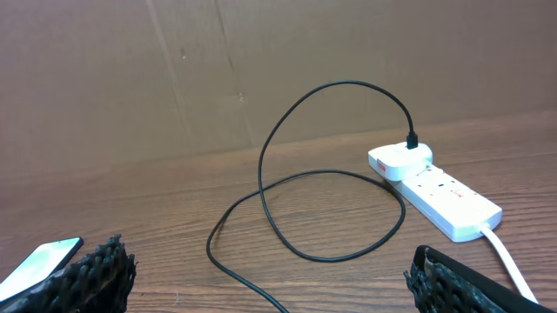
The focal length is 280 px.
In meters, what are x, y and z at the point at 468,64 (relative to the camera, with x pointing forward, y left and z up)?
(0.529, -0.364, 0.171)

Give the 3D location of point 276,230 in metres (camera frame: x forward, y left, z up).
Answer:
(0.373, 0.000, -0.100)

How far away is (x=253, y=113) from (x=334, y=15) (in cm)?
25.2

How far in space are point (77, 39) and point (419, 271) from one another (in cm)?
75.4

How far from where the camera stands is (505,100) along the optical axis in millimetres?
547

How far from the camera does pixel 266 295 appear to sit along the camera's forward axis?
28.3 centimetres

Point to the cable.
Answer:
(287, 182)

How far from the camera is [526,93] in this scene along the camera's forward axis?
1.763 feet

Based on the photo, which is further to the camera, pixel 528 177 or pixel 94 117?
pixel 94 117

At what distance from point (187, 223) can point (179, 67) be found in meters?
0.343

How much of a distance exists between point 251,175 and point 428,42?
0.413 m

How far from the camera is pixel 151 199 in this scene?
1.731ft

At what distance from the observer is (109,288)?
8.0 cm

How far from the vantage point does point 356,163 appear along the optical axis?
0.497 meters

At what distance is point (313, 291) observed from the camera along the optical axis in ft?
0.940

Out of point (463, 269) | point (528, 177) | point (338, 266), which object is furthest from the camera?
point (528, 177)

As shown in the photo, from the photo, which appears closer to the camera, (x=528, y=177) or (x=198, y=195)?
(x=528, y=177)

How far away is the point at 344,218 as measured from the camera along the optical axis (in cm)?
37.4
